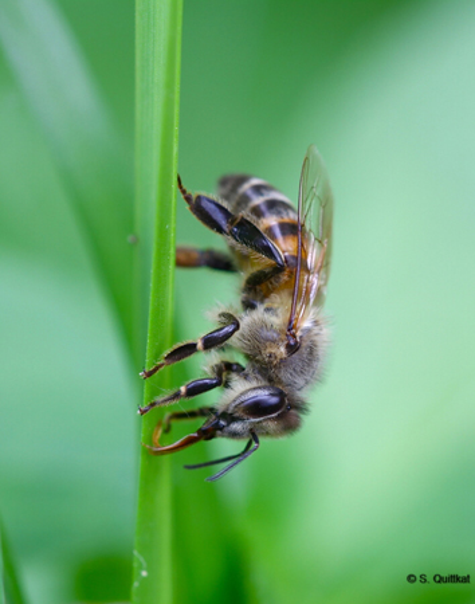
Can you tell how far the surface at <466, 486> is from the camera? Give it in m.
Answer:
0.047 meters
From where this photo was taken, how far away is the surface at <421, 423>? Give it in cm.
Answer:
5.0 centimeters
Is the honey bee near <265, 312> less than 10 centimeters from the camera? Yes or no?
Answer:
Yes
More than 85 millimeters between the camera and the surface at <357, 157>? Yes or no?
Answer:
No
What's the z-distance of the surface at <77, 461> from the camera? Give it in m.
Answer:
0.047 meters
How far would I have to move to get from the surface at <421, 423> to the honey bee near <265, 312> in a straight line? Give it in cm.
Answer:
1.3 centimeters
